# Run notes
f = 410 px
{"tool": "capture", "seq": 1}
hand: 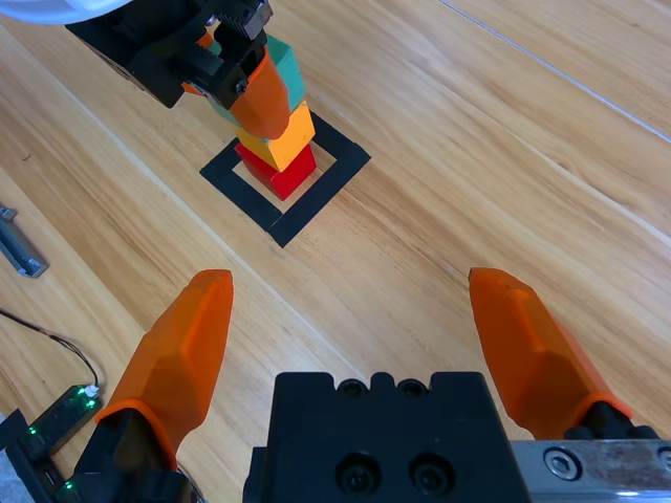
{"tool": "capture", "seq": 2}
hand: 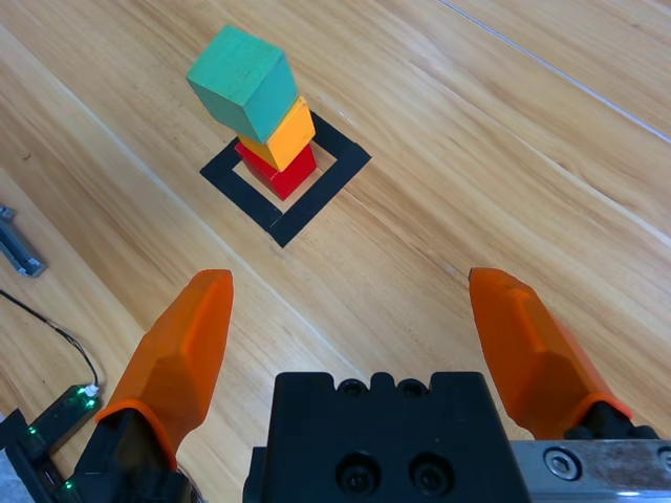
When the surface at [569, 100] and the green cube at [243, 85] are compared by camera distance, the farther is the surface at [569, 100].
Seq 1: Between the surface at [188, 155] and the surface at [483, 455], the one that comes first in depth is the surface at [483, 455].
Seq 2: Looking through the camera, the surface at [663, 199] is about 297 mm away.
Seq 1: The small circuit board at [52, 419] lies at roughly 295 mm from the camera.
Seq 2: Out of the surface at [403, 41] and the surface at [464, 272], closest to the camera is the surface at [464, 272].
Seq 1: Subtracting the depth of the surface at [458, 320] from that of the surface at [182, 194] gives 50 mm.
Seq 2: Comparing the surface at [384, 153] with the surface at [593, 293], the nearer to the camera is the surface at [593, 293].
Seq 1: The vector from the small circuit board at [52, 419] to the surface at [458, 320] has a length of 302 mm.
